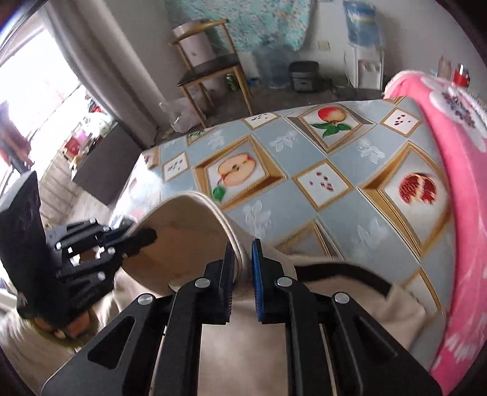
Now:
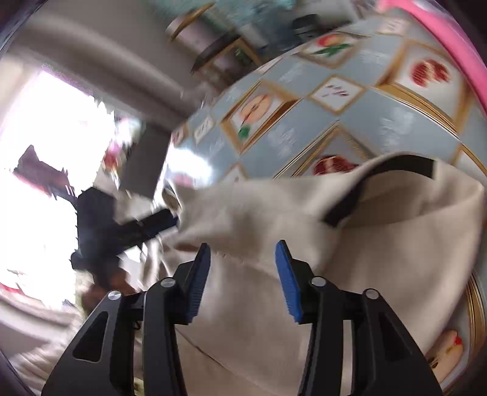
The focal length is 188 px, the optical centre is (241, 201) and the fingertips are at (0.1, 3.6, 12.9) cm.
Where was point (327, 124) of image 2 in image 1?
[305, 218]
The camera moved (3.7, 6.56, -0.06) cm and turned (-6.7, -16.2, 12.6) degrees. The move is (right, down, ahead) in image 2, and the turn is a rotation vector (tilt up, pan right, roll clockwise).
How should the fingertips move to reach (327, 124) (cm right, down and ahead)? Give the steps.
Match in image 1: (305, 218)
Lens distortion: too large to triangulate
Depth by eye ~ 19.8 cm
Right of the camera ~ 10.5 cm
Down from the camera ~ -9.5 cm
Offset = (right, down, depth) - fingertips = (10.5, -9.5, 19.8) - (0.1, 3.6, 12.9) = (10.4, -13.1, 6.9) cm
Between the fingers? no
